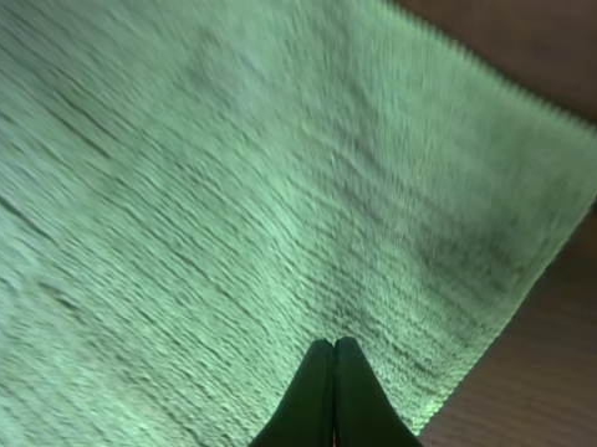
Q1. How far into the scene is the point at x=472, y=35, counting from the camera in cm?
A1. I'd say 13 centimetres.

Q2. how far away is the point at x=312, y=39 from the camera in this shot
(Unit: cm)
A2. The camera is 14 centimetres from the point at x=312, y=39.

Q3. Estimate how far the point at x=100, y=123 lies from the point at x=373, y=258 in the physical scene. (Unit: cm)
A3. About 12 centimetres.

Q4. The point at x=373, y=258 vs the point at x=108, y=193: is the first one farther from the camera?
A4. no

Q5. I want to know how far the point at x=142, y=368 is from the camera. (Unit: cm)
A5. Maybe 17 centimetres.

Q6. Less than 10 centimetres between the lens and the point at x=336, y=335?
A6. no

